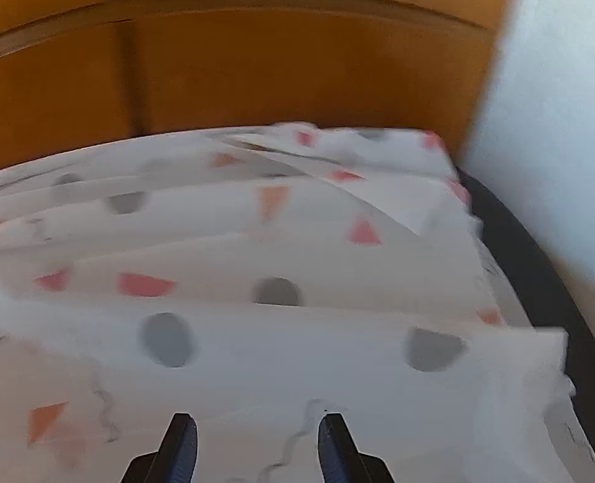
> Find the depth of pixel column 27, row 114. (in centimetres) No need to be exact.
Approx. 29 centimetres
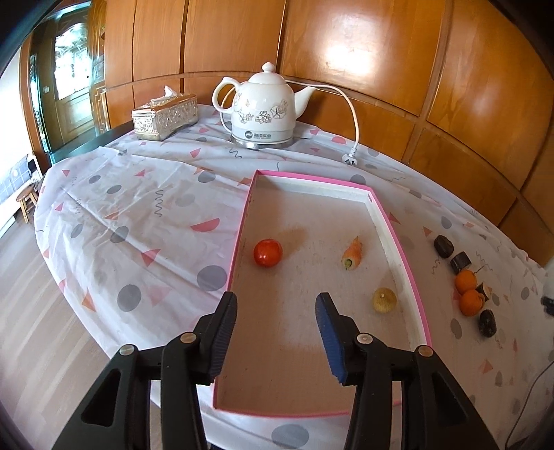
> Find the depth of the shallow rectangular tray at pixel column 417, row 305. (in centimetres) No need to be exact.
Approx. 18 centimetres
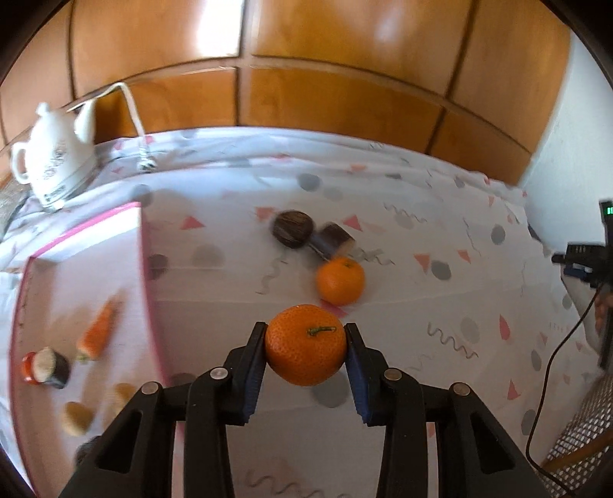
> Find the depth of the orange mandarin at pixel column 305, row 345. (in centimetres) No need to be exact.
Approx. 9 centimetres
